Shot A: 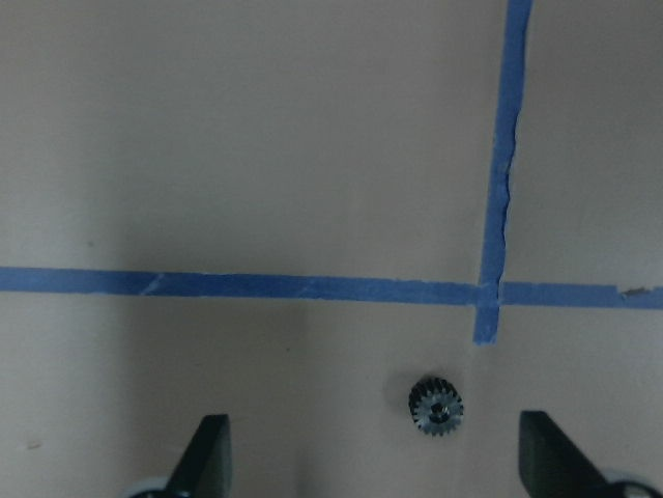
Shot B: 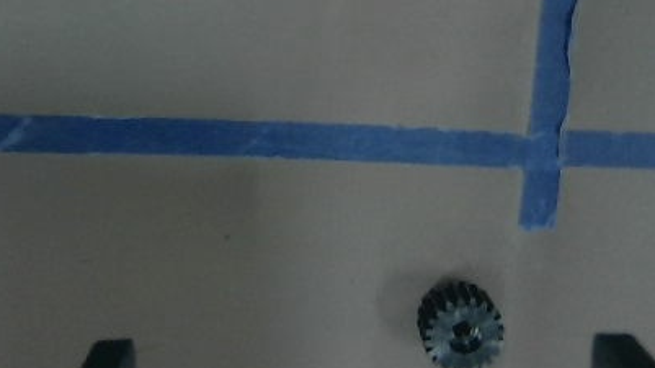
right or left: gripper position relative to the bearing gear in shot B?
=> left
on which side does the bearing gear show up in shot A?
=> right
